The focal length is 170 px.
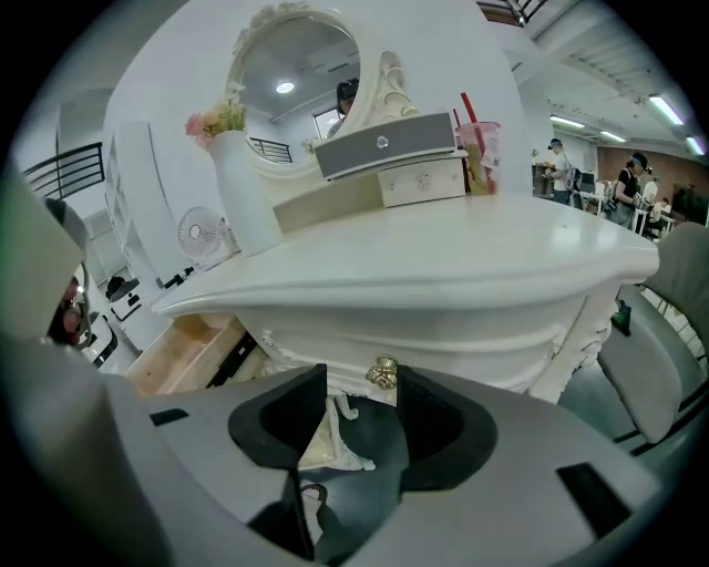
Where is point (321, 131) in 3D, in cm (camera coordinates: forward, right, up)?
(49.6, -13.0, 58.0)

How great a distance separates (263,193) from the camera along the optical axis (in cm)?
27.4

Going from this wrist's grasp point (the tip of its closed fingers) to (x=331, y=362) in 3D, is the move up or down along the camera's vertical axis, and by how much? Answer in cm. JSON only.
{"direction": "down", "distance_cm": 4.1}

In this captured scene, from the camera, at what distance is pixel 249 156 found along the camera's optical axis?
241mm

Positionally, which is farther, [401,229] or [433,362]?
[401,229]

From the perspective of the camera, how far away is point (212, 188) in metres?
0.514

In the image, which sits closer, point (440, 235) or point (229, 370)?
point (440, 235)

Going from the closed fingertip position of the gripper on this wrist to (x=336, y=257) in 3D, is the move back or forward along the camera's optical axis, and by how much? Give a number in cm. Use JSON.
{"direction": "forward", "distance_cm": 3.9}

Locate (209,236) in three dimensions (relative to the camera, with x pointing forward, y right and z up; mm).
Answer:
(371, -409, 134)

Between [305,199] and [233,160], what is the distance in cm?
18.9

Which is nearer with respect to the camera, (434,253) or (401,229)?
(434,253)

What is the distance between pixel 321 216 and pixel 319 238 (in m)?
0.216

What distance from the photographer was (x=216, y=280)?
0.225 metres

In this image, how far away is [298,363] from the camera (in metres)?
0.219

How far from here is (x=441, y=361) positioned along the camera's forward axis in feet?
0.406

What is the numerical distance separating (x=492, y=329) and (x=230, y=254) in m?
0.575

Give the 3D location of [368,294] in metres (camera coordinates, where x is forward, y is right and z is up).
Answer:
(0.091, 0.007, -0.005)

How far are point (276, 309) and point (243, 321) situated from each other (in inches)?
4.56

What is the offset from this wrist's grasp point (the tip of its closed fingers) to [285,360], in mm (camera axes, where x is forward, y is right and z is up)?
(118, -98, -60)

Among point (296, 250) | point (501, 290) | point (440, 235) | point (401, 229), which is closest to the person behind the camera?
point (501, 290)

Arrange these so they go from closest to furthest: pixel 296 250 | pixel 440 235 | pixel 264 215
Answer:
pixel 440 235 → pixel 296 250 → pixel 264 215

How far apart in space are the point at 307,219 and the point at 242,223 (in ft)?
0.616

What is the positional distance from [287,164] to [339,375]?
0.572m

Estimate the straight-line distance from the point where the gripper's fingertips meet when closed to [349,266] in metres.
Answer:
0.067

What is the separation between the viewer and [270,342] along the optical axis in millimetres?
203

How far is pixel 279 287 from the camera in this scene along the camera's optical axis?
121 mm

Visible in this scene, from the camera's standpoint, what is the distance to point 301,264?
6.07 inches
